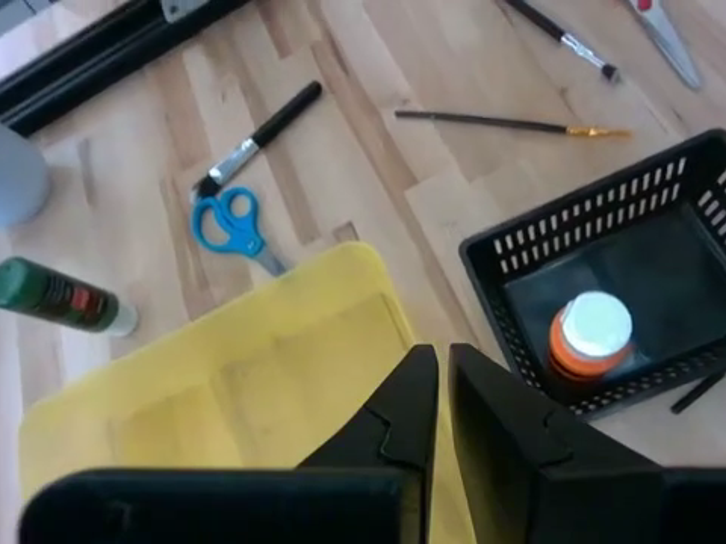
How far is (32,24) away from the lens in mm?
601

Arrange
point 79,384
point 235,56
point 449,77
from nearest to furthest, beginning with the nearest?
1. point 79,384
2. point 449,77
3. point 235,56

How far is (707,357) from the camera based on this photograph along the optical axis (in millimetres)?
234

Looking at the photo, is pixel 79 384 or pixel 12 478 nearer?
pixel 79 384

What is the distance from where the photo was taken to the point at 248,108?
0.441 m

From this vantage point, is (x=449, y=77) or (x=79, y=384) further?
(x=449, y=77)

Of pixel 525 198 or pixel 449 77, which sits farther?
pixel 449 77

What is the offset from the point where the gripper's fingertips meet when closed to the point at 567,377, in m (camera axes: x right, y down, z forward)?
(0.085, 0.033, 0.130)

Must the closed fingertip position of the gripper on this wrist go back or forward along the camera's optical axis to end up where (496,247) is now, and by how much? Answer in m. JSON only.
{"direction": "forward", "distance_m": 0.173}

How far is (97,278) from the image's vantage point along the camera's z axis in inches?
17.01

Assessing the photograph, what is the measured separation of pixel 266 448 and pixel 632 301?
0.820ft

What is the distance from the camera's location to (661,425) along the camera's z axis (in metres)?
0.255

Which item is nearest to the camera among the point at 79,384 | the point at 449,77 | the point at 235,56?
the point at 79,384

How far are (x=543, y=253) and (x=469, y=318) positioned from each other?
0.062 metres

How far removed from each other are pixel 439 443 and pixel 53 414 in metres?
0.246

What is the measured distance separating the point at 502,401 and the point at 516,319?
0.235 metres

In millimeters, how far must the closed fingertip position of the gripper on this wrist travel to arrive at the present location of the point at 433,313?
215

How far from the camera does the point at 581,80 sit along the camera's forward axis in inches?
13.40

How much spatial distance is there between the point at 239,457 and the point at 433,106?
290 millimetres

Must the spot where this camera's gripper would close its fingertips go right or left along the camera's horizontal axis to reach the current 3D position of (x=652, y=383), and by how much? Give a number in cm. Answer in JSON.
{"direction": "right", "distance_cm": 12.5}

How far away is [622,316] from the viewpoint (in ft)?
0.620

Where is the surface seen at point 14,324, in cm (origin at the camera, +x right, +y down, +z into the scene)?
(-30.4, 4.6, 44.7)

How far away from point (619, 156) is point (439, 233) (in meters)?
0.129

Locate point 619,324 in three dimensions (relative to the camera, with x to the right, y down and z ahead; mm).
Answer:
(103, 21, 188)

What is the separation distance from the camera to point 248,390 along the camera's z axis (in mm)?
347

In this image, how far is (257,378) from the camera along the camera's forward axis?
0.348 m

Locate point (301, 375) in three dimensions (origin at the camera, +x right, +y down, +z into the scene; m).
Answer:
(-0.041, 0.071, 0.337)
